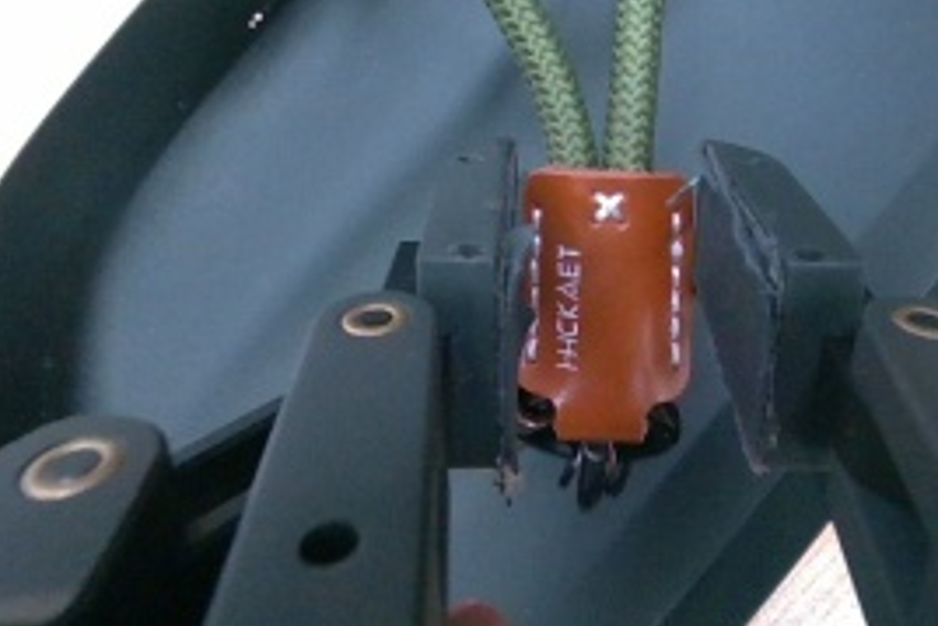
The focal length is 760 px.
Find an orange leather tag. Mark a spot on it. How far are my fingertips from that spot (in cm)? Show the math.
Where the fingertips would meet: pixel (593, 184), depth ≈ 10.8 cm
Orange leather tag: pixel (603, 365), depth ≈ 9.2 cm
Forward = object depth − fingertip depth = 9.2 − 10.8 = -1.6 cm
Right of the fingertips ≈ 0.1 cm
Down from the fingertips ≈ 2.3 cm
Straight-line distance = √(forward² + right² + down²) = √((-1.6)² + 0.1² + 2.3²) = 2.8 cm
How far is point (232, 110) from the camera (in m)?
0.173
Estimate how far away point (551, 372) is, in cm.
9.3
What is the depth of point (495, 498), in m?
0.160
